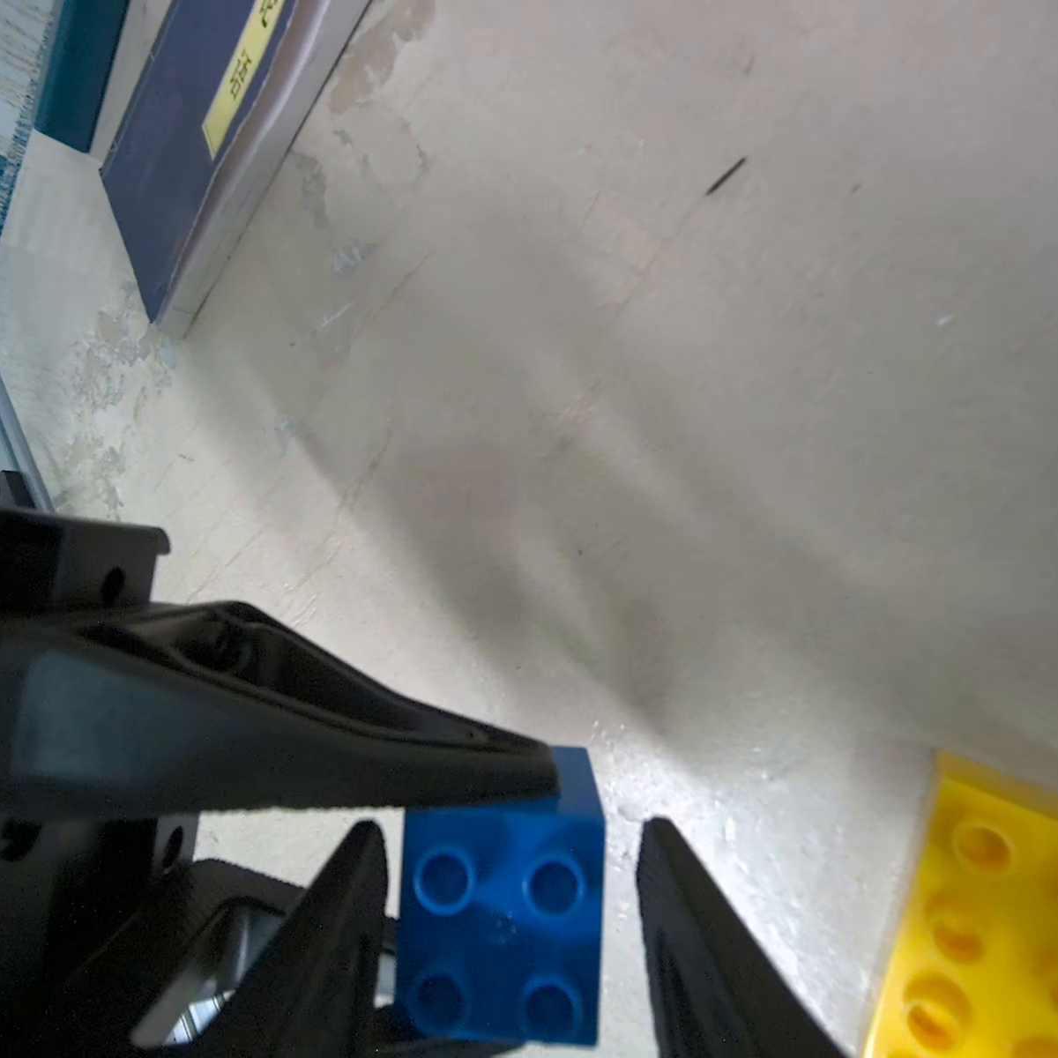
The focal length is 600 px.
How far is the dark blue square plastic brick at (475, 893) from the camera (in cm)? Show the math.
Physical size ≈ 3.2 cm
Opposite edges: (400, 891), (603, 898)
Size in the image = √((603 − 400)² + (898 − 891)²) = 203 px
Distance = focal length × physical size / size in the image = 600 × 3.2 / 203 = 9.5 cm
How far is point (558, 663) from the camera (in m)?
0.177
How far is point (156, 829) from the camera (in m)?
0.118
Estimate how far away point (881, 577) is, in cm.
13.3
